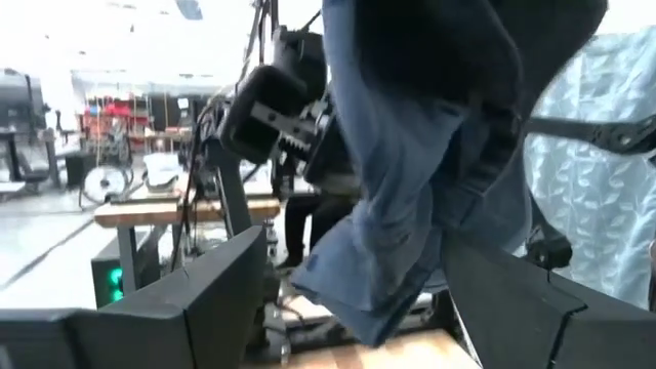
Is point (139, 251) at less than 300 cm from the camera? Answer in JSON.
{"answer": true}
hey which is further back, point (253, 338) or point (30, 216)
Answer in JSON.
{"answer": "point (30, 216)"}
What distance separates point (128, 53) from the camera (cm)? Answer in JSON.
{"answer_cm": 438}
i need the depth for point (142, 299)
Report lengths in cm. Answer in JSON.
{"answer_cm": 6}
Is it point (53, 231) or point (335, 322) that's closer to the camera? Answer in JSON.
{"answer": "point (335, 322)"}
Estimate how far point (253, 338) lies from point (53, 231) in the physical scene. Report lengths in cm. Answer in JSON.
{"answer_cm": 411}
